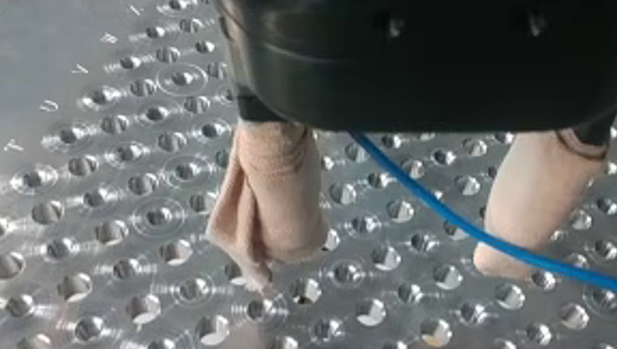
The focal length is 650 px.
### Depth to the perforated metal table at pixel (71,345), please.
roughly 6.9 in

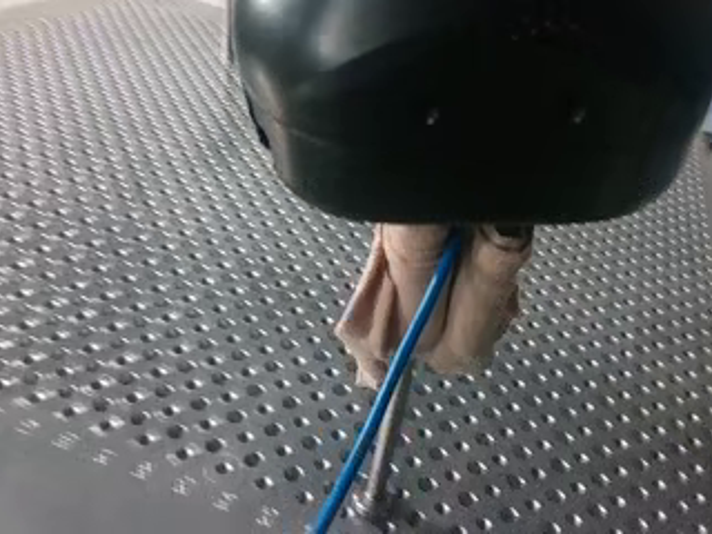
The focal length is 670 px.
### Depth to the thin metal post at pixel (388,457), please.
roughly 11.1 in

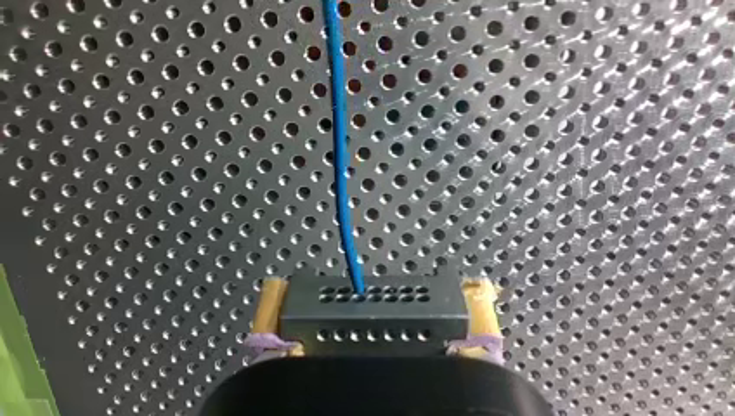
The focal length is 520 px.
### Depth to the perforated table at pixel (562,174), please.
roughly 12.5 in

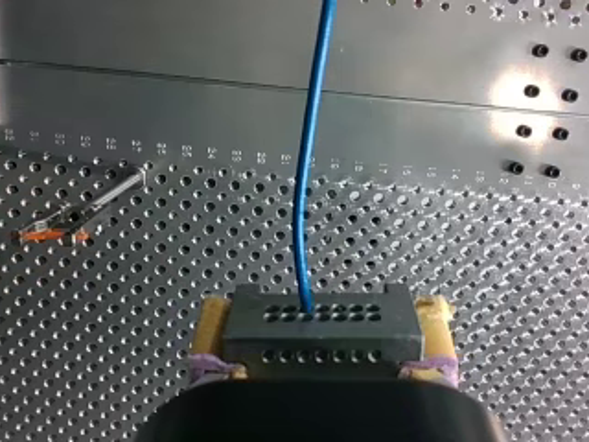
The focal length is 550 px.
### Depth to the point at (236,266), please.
roughly 18.8 in

